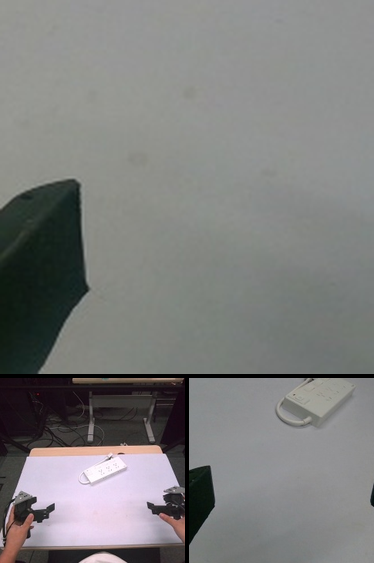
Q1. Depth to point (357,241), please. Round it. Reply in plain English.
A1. Judging by eye, point (357,241) is 19 cm from the camera.

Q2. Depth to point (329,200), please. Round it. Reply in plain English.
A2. Along the camera's viewing axis, point (329,200) is 20 cm out.

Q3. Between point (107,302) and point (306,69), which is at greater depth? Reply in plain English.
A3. Ranking point (107,302) and point (306,69) by depth, the farther comes out as point (306,69).

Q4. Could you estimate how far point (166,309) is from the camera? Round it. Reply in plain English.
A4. From where the picture was taken, point (166,309) is about 19 cm away.

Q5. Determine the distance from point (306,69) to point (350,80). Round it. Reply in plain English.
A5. Point (306,69) and point (350,80) are 2 cm apart.

